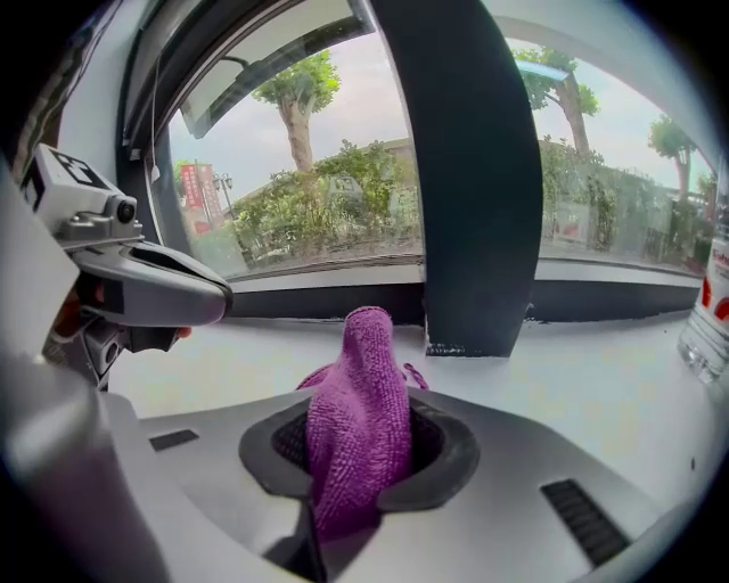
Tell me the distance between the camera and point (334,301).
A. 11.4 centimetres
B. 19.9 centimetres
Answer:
B
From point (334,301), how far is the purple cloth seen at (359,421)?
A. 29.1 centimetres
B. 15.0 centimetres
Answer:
B
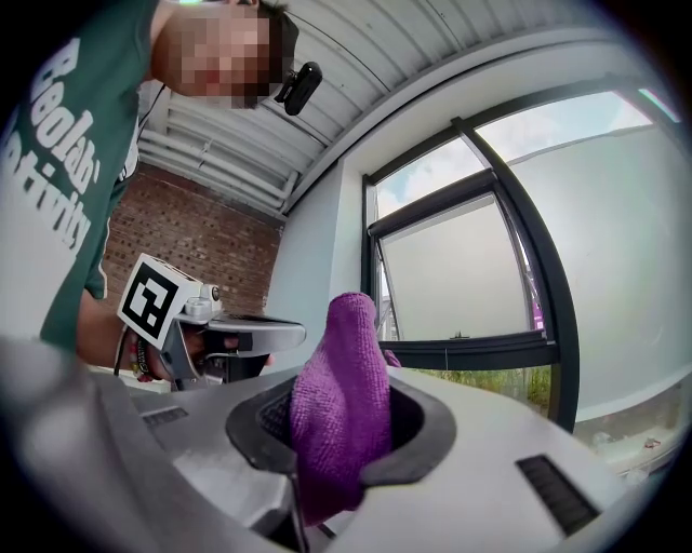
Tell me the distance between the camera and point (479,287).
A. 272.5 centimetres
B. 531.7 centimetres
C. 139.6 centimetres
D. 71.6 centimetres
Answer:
D
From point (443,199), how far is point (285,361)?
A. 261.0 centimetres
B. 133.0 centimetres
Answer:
B
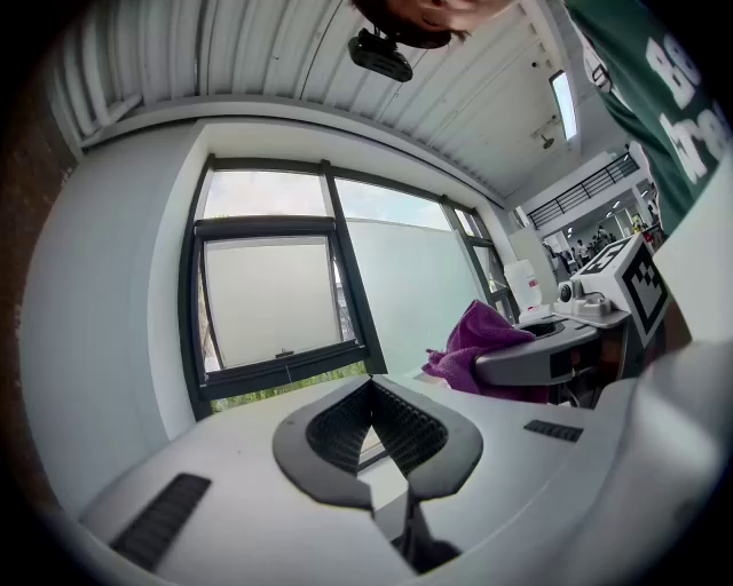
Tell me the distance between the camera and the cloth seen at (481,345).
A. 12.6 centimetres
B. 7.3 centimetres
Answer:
A
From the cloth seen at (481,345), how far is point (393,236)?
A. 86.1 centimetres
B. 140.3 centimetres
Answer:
B
